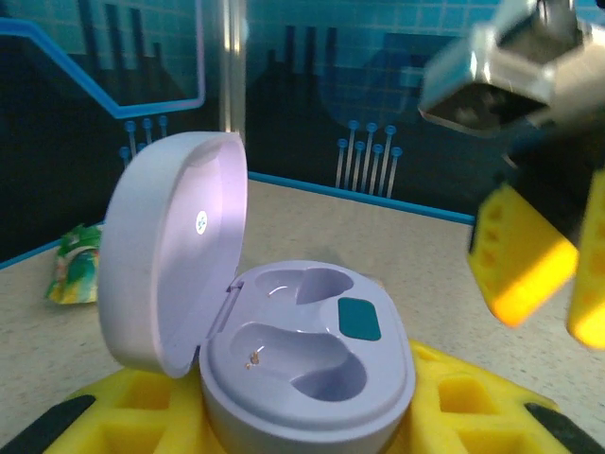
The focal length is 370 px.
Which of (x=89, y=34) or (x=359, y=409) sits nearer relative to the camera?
(x=359, y=409)

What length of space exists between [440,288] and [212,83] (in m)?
0.597

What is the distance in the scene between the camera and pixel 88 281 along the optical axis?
1.184 ft

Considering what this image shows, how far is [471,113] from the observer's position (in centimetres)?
16.2

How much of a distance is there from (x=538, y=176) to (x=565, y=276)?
51mm

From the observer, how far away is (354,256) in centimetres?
50.4

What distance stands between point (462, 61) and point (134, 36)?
22.61 inches

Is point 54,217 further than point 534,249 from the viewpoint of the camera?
Yes

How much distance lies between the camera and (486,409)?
0.063 m

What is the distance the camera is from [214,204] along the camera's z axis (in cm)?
9.2

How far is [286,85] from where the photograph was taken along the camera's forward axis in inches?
29.70

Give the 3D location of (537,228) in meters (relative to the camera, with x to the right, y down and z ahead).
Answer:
(0.115, 0.001, 0.178)

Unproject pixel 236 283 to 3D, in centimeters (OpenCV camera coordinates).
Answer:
(-1.6, 1.4, 9.0)

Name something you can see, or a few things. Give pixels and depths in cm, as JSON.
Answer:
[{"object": "open charging case", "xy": [307, 359], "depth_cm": 7.0}]

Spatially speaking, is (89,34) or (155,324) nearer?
(155,324)

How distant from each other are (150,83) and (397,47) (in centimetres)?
43.2

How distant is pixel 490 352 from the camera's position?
0.348 m

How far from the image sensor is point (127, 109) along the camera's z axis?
1.903ft
